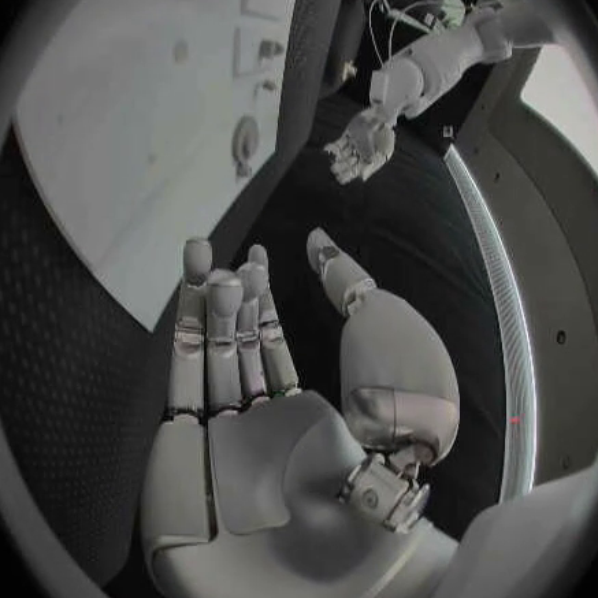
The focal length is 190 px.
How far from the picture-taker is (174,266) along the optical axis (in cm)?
19.4

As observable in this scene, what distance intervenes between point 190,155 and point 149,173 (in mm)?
55

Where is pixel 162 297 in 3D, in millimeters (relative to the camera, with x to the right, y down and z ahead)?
(-166, 1, 188)

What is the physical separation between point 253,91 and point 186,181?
0.521ft

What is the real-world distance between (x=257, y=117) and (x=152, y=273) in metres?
0.26

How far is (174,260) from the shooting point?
0.626 ft

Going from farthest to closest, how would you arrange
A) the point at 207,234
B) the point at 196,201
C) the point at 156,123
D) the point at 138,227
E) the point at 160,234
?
1. the point at 207,234
2. the point at 196,201
3. the point at 160,234
4. the point at 138,227
5. the point at 156,123

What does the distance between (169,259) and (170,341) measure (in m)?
0.12

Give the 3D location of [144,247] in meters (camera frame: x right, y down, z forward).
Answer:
(-0.148, -0.037, 0.136)

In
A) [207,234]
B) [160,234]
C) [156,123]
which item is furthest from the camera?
[207,234]

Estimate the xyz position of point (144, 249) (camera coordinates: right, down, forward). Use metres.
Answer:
(-0.149, -0.036, 0.137)

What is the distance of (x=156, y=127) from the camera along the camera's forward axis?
97mm

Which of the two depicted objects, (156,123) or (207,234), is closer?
(156,123)

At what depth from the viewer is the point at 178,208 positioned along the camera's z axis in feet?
0.55

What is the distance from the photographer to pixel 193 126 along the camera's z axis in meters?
0.14

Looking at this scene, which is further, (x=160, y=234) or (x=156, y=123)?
(x=160, y=234)

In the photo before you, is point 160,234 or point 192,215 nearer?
point 160,234

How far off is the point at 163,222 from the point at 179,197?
29mm

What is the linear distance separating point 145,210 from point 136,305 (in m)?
0.08

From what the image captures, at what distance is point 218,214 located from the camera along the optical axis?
256 mm

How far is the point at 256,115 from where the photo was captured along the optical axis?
240mm

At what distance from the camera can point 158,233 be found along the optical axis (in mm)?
149

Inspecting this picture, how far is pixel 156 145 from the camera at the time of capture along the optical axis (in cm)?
10.6
